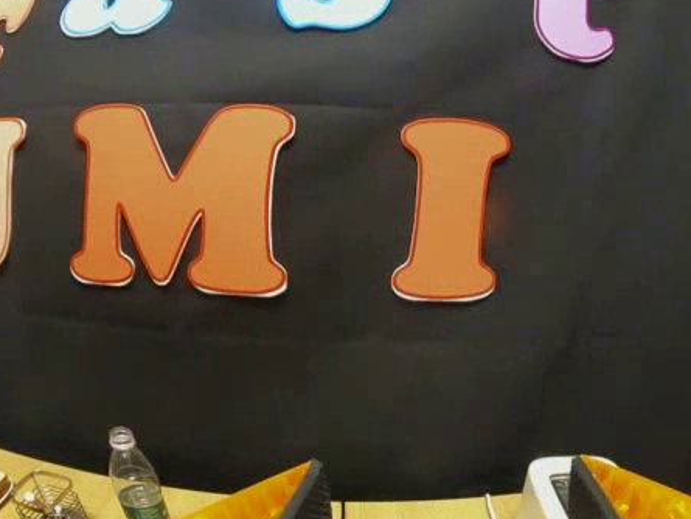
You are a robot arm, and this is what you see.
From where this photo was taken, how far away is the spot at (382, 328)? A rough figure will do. 0.70 m
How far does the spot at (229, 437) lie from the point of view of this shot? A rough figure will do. 0.76 m
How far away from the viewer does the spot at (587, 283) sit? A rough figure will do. 0.69 m
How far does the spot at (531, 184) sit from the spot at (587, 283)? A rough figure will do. 0.20 m
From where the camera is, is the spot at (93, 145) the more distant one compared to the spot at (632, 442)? Nope
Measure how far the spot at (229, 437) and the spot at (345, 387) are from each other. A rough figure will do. 0.22 m
